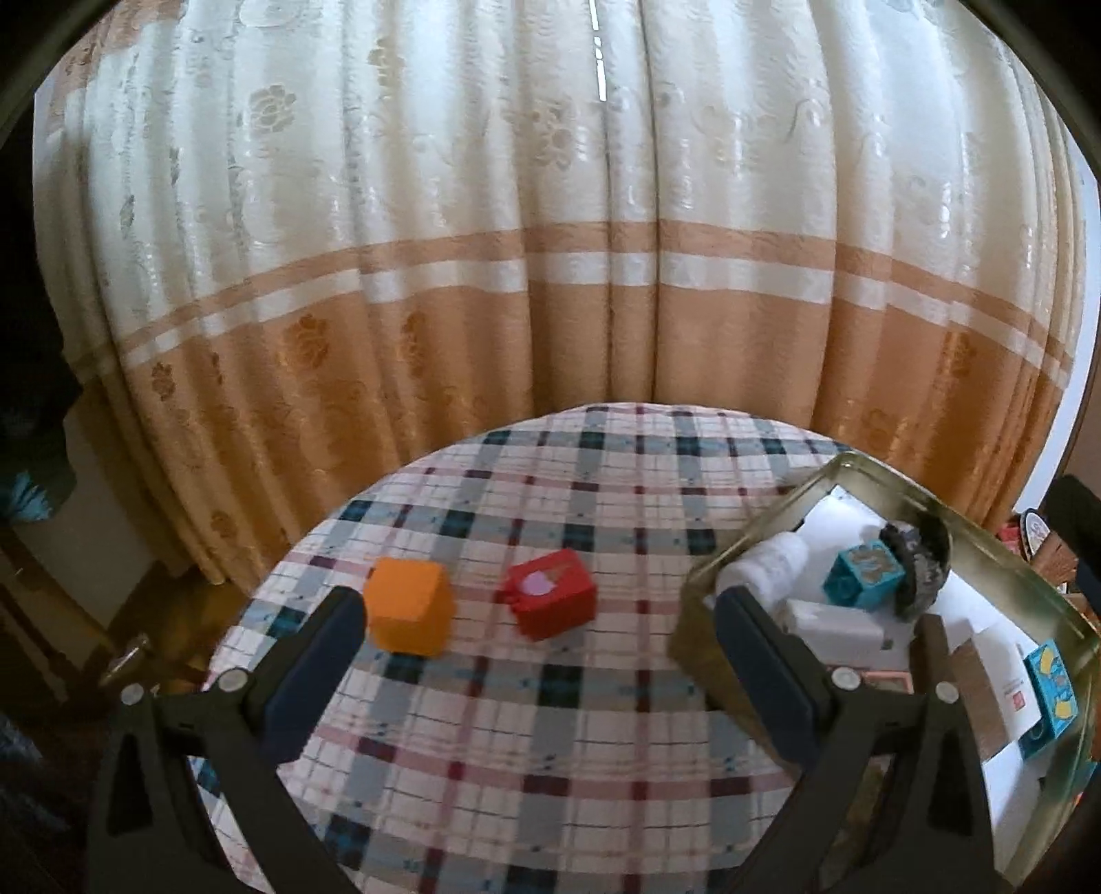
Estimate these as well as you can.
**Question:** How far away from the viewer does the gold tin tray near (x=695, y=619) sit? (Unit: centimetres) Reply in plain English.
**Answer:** In camera coordinates, the gold tin tray near (x=695, y=619) has a depth of 17.2 cm.

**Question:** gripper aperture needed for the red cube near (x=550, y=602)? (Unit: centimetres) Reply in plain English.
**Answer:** The real-world width of the red cube near (x=550, y=602) is close to 4.4 cm.

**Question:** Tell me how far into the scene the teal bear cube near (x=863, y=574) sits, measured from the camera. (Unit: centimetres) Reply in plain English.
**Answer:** The teal bear cube near (x=863, y=574) lies at roughly 17.7 cm from the camera.

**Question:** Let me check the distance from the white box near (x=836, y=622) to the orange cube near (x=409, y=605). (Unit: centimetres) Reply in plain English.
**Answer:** The estimated distance from the orange cube near (x=409, y=605) to the white box near (x=836, y=622) is 21.1 cm.

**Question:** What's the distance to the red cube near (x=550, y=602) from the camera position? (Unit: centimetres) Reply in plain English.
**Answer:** Relative to the camera, the red cube near (x=550, y=602) sits at a depth of 20.1 cm.

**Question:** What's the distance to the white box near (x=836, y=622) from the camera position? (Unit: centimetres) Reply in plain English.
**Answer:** The white box near (x=836, y=622) has a depth from the camera of 15.5 cm.

